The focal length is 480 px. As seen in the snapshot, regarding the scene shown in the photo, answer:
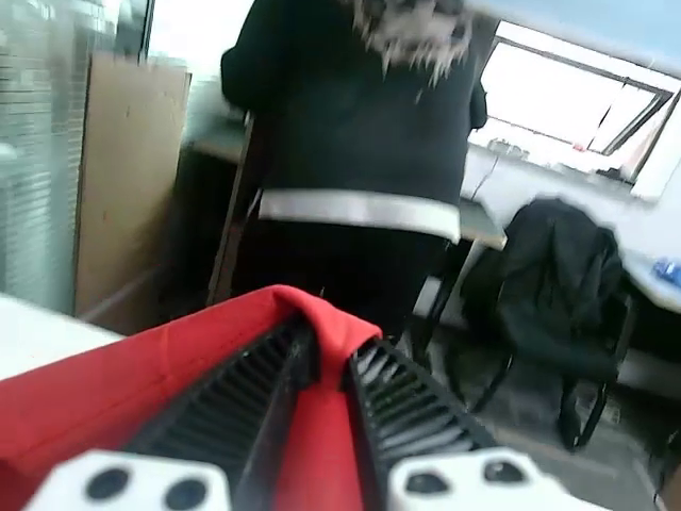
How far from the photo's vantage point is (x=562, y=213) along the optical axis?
69.76 inches

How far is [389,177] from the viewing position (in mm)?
943

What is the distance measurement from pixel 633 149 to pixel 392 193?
1449 mm

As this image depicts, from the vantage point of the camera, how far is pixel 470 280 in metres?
1.932

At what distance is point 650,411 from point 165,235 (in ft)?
7.223

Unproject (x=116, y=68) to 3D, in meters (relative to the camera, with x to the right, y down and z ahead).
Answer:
(-0.679, -0.542, 1.396)

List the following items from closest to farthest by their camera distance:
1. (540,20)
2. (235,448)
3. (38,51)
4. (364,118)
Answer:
(235,448) → (364,118) → (38,51) → (540,20)

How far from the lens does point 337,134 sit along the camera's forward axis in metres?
0.929

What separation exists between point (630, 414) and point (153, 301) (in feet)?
6.776

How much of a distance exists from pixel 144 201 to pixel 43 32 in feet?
2.275

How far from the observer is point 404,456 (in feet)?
0.274

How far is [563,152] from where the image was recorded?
77.25 inches

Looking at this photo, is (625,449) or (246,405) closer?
(246,405)

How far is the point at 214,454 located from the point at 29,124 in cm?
139.6

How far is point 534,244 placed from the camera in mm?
1762

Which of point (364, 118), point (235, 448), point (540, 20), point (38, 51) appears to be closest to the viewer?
point (235, 448)

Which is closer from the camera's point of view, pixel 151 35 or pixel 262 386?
pixel 262 386

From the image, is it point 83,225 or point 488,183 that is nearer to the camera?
point 83,225

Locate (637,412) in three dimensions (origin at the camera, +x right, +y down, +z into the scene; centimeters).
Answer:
(123.3, 67.3, 206.7)

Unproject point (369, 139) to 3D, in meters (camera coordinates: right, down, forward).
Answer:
(0.037, -0.223, 0.924)

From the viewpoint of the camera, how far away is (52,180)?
1317 millimetres

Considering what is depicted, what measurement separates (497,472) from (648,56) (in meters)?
2.136

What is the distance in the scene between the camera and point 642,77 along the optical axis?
1.817m
